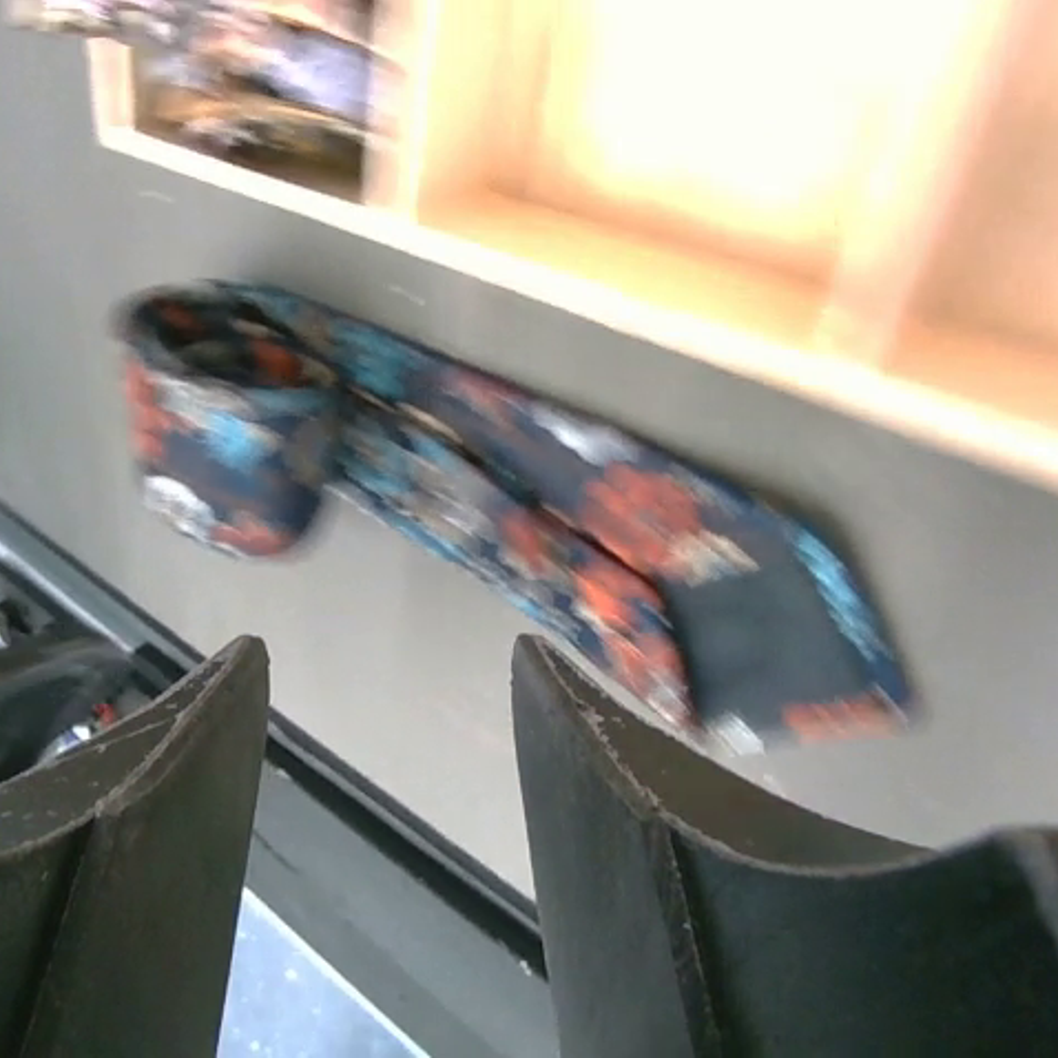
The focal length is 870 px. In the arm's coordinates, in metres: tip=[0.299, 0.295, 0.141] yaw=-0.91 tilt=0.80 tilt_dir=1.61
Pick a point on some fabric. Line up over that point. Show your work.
Fabric: pixel (273, 399)
Spot straight below the gripper: (680, 462)
Offset right in the picture ≈ -0.107 m
Offset up in the picture ≈ 0.007 m
Picture right, in the arm's axes = (cos(yaw), sin(yaw)) = (cos(-0.91), sin(-0.91)) = (0.614, -0.790)
Picture up, in the arm's axes = (-sin(yaw), cos(yaw)) = (0.790, 0.614)
Move = offset right × picture right + offset up × picture up = -0.107 × (0.614, -0.790) + 0.007 × (0.790, 0.614) = (-0.060, 0.089) m
Target = tip + move = (0.299, 0.295) + (-0.060, 0.089) = (0.239, 0.384) m
Length of the move = √((-0.060)² + 0.089²) = 0.107 m
Lined up to begin with (within 0.02 m)? 0.107 ≥ 0.02, so no
